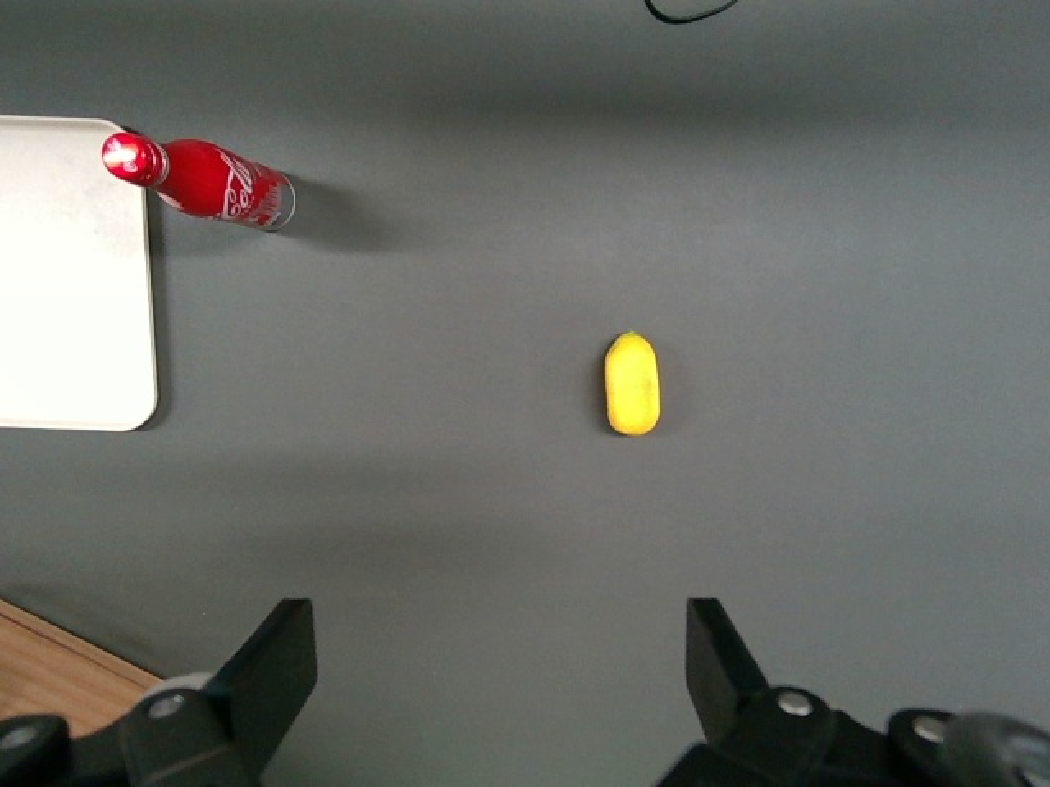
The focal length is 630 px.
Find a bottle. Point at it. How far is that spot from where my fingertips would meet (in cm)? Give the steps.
Where the fingertips would meet: pixel (492, 611), depth ≈ 15.5 cm
Bottle: pixel (202, 179), depth ≈ 41.1 cm
Forward = object depth − fingertip depth = 41.1 − 15.5 = 25.6 cm
Right of the fingertips ≈ -20.7 cm
Down from the fingertips ≈ -19.4 cm
Distance = √(forward² + right² + down²) = √(25.6² + (-20.7)² + (-19.4)²) = 38.2 cm
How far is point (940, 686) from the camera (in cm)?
60.8
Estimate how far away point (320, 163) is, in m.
0.536
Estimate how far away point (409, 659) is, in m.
0.604
